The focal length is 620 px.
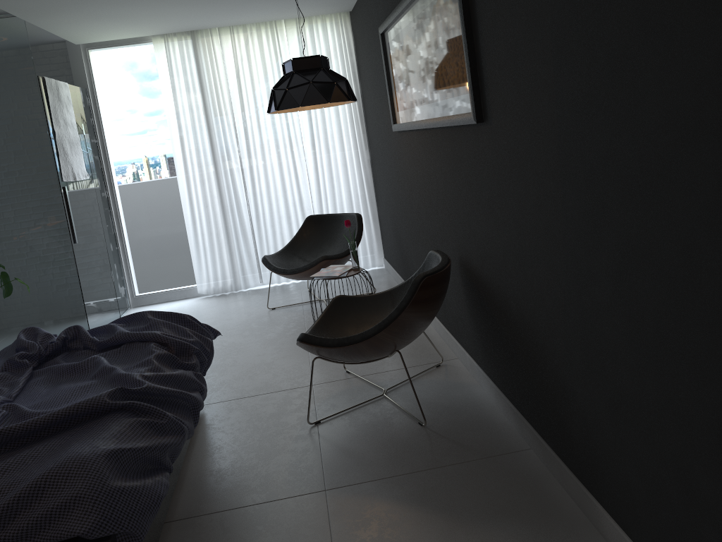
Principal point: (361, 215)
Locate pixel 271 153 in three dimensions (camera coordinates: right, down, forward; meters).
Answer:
(-0.86, -0.59, 5.95)

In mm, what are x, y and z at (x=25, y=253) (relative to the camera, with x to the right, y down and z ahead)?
(-2537, 289, 4703)

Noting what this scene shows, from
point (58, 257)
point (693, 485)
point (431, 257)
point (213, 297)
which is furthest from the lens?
point (213, 297)

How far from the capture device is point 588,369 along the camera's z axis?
1914mm

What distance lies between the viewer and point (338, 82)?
3963 millimetres

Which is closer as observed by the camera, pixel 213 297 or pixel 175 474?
pixel 175 474

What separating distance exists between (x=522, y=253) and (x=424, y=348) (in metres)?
1.68

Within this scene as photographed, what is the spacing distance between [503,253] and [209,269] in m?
4.06

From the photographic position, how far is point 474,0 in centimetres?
241

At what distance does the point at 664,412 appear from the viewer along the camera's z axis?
152 cm

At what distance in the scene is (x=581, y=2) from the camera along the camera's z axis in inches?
63.6

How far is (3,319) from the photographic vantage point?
4.74 meters

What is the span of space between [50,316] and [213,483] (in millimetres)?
2807

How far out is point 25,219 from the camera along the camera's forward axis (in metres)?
4.67

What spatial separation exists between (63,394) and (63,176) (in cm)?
277

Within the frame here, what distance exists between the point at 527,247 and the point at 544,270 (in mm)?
147

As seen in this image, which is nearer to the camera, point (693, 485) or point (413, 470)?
point (693, 485)

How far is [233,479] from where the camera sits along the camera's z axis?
2635 millimetres

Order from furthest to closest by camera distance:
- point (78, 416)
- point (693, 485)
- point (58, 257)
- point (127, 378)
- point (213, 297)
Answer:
1. point (213, 297)
2. point (58, 257)
3. point (127, 378)
4. point (78, 416)
5. point (693, 485)

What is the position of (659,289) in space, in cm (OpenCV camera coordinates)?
(70, 17, 146)

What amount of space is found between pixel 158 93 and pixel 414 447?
4.41m

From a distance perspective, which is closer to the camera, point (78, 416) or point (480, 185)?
point (78, 416)

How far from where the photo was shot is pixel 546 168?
1.99m
